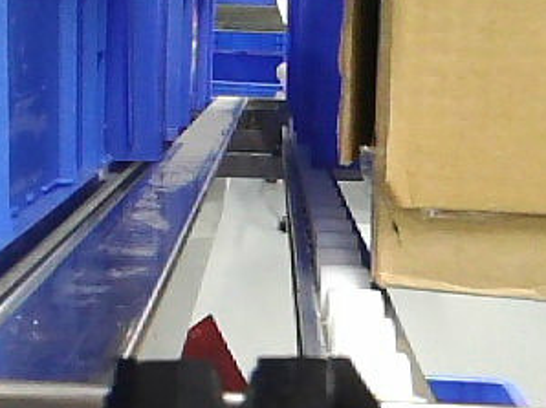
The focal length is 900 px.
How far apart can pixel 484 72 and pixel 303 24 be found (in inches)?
14.03

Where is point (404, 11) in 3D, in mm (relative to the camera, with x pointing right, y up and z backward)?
(49, 72, -339)

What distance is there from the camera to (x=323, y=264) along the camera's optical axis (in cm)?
40.9

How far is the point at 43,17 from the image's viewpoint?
1.468ft

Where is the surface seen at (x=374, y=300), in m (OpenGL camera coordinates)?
(0.039, -0.038, -0.354)

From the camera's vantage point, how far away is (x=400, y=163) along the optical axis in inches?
13.73

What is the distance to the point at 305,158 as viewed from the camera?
0.713 m

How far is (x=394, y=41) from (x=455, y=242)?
8.2 cm

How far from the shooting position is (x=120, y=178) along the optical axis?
2.029ft

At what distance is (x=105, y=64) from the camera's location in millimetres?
641

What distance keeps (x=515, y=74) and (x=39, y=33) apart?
9.16 inches

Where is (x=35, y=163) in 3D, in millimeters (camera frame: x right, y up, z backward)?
(-119, 20, -452)

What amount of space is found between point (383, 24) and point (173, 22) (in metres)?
0.352

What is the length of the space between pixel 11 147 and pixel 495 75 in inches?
8.45

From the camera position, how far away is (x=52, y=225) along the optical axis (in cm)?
47.2

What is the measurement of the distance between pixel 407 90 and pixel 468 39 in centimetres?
2.9

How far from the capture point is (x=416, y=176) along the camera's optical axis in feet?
1.143

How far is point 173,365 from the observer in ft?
0.364
